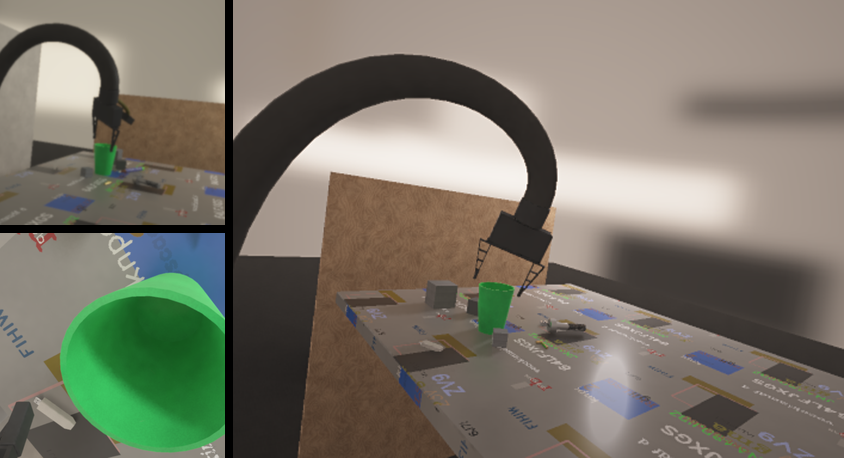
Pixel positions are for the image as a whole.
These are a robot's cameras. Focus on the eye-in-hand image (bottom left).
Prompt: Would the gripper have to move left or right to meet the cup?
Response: right

